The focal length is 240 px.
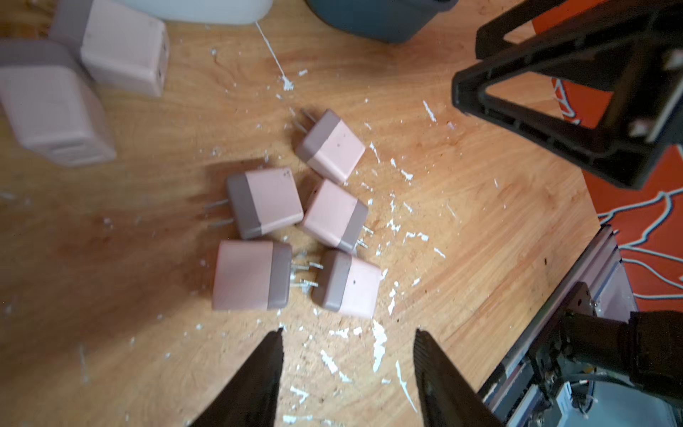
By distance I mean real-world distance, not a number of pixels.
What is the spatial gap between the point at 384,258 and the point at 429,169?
114 millimetres

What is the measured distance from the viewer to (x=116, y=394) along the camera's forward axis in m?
0.134

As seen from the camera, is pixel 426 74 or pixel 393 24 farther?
pixel 426 74

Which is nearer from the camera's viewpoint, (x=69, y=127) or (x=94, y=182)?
(x=69, y=127)

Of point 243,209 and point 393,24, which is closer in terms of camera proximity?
point 243,209

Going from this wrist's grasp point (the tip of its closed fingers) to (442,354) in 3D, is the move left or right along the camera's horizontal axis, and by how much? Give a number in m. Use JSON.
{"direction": "right", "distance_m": 0.032}

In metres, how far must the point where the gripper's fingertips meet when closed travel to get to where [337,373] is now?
0.124

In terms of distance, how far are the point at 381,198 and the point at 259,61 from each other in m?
0.156

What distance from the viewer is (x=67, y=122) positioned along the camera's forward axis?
0.365 ft

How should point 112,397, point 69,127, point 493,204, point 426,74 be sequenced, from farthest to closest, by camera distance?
point 493,204, point 426,74, point 112,397, point 69,127

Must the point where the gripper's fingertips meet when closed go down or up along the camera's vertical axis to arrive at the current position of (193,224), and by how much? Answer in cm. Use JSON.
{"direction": "up", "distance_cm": 3.9}

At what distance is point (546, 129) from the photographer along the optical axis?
108 mm

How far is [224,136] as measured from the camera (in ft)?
0.588

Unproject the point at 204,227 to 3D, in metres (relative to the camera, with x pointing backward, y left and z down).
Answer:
(-0.165, 0.097, 0.014)

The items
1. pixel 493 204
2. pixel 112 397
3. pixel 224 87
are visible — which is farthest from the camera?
pixel 493 204

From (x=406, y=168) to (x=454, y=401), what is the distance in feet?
0.719

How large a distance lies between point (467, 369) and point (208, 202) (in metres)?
0.299

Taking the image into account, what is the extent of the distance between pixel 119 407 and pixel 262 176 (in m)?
0.146

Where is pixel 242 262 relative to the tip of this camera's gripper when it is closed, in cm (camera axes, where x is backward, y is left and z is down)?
(-5.4, 6.4, -1.8)

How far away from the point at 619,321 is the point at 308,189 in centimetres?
43.5

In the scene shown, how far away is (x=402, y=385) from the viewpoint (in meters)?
0.219

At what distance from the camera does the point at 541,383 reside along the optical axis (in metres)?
0.313

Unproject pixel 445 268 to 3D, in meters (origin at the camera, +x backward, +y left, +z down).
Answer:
(-0.266, -0.111, 0.064)

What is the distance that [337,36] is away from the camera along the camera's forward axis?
242 mm

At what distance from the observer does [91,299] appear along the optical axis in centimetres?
13.5

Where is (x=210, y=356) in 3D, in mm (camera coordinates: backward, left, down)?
(-156, 88, 92)

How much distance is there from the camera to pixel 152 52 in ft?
0.468
